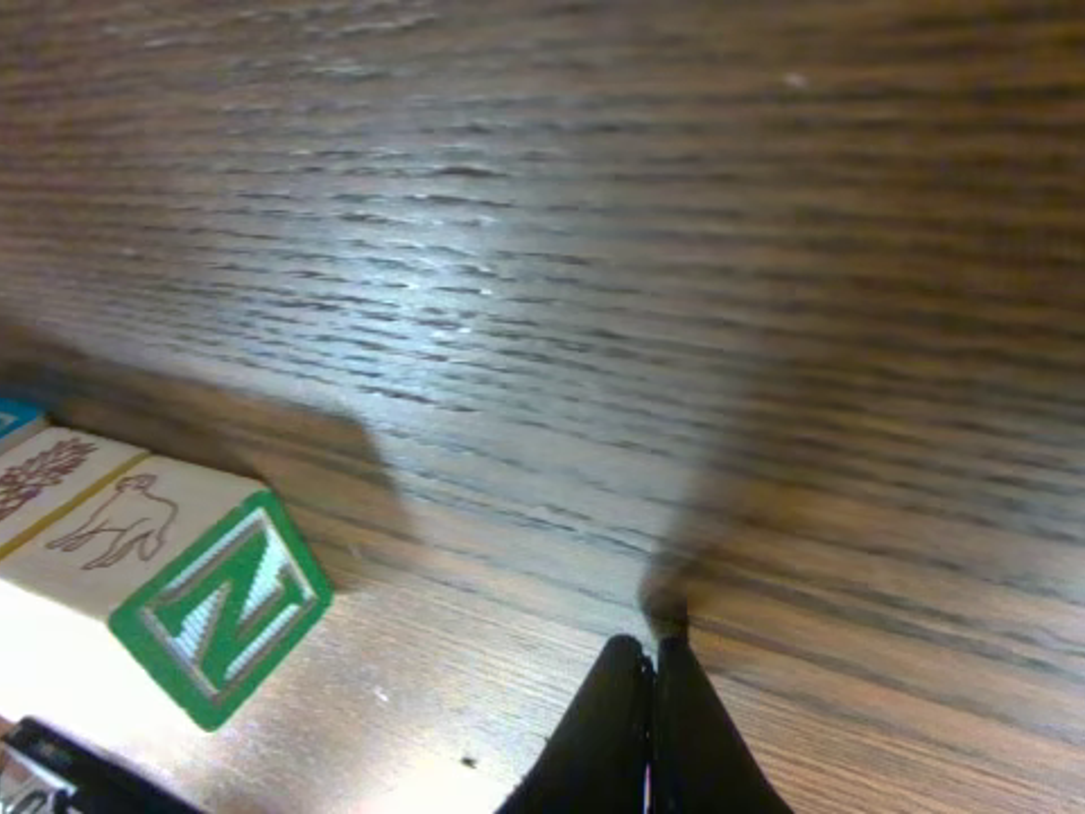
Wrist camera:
Q: The dog cube at pixel (177, 566) — how wide is it in reality? Tell me briefly.
A: Around 4.0 centimetres, I'd say.
